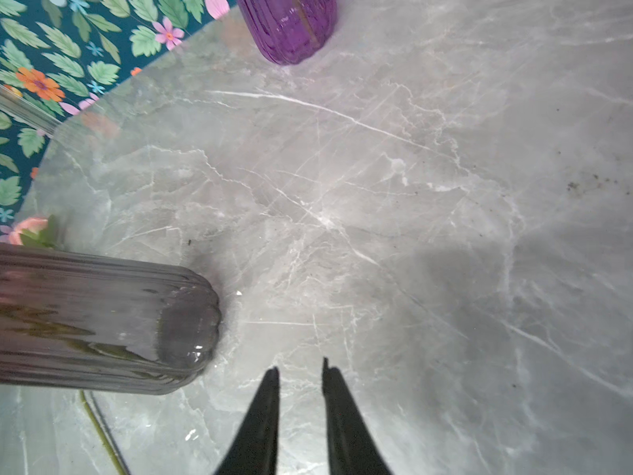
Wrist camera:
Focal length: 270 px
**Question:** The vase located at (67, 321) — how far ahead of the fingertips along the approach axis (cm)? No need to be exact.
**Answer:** 7

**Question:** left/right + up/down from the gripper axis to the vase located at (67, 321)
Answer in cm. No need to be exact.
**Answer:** left by 15, then down by 4

